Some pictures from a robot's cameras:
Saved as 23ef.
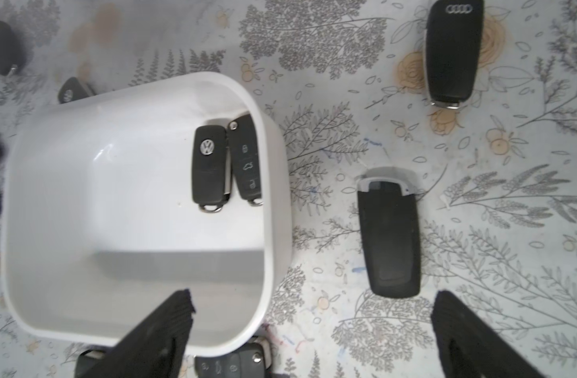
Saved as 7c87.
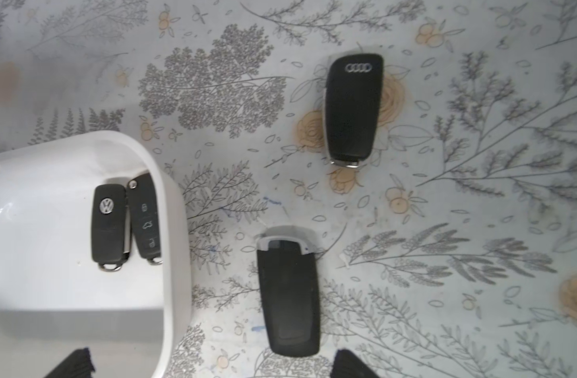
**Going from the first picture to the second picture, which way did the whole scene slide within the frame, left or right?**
left

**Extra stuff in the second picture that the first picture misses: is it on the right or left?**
right

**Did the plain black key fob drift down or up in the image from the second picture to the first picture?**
up

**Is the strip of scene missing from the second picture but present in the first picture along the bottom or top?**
bottom

